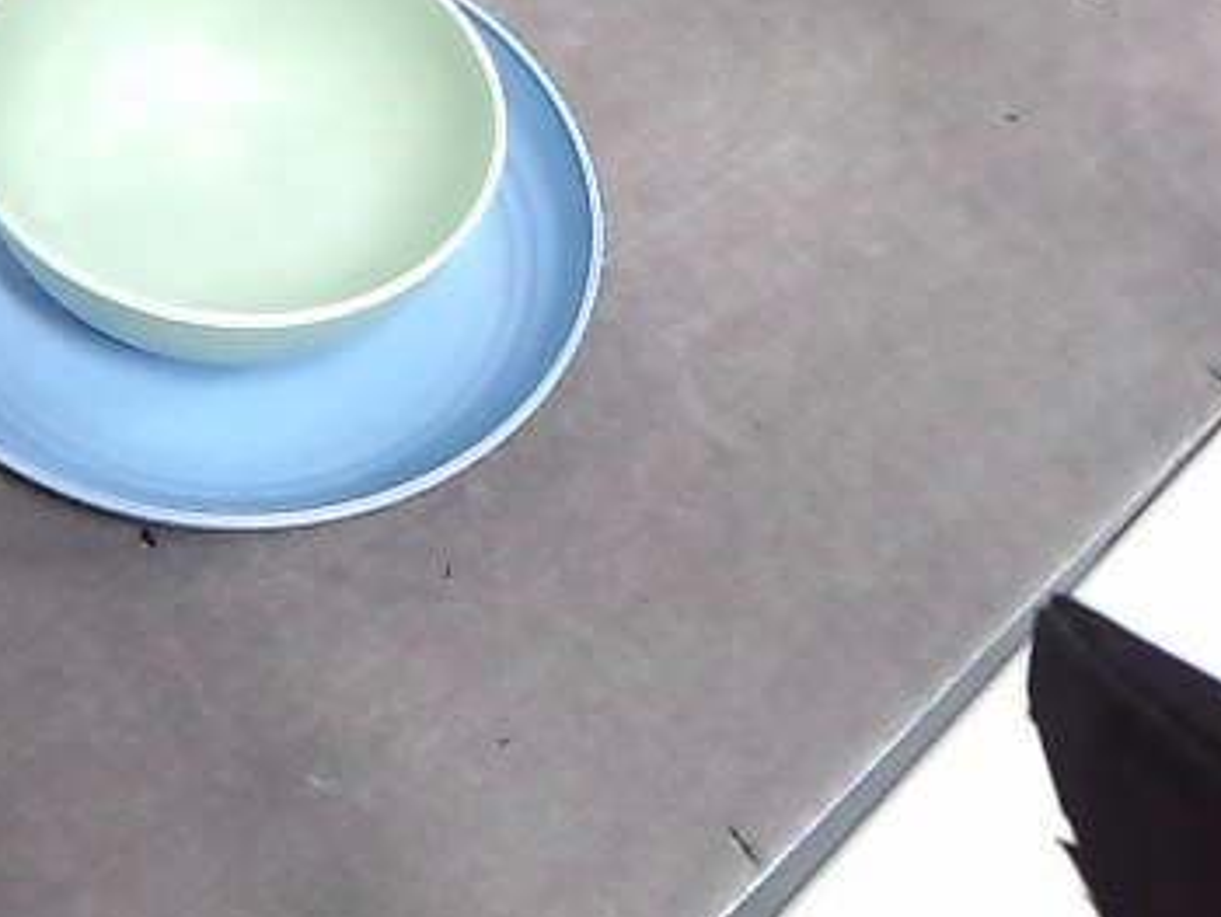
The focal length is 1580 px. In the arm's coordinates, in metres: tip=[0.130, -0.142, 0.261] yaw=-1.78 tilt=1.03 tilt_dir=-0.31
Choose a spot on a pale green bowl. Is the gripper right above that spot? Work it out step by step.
Pale green bowl: pixel (228, 120)
Where the gripper would land: below the picture
Offset right in the picture ≈ -0.031 m
Offset up in the picture ≈ 0.267 m
Picture right, in the arm's axes = (cos(yaw), sin(yaw)) = (cos(-1.78), sin(-1.78)) = (-0.208, -0.978)
Picture up, in the arm's axes = (-sin(yaw), cos(yaw)) = (0.978, -0.208)
Move = offset right × picture right + offset up × picture up = -0.031 × (-0.208, -0.978) + 0.267 × (0.978, -0.208) = (0.268, -0.025) m
New position = tip + move = (0.130, -0.142) + (0.268, -0.025) = (0.398, -0.167) m
Distance to move = √(0.268² + (-0.025)²) = 0.269 m
Lined up (within 0.02 m)? 0.269 ≥ 0.02, so no
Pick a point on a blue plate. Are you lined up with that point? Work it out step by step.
Blue plate: pixel (336, 434)
Where the gripper would land: below the picture
Offset right in the picture ≈ 0.005 m
Offset up in the picture ≈ 0.164 m
Picture right, in the arm's axes = (cos(yaw), sin(yaw)) = (cos(-1.78), sin(-1.78)) = (-0.208, -0.978)
Picture up, in the arm's axes = (-sin(yaw), cos(yaw)) = (0.978, -0.208)
Move = offset right × picture right + offset up × picture up = 0.005 × (-0.208, -0.978) + 0.164 × (0.978, -0.208) = (0.159, -0.039) m
New position = tip + move = (0.130, -0.142) + (0.159, -0.039) = (0.289, -0.181) m
Distance to move = √(0.159² + (-0.039)²) = 0.164 m
Lined up (within 0.02 m)? 0.164 ≥ 0.02, so no
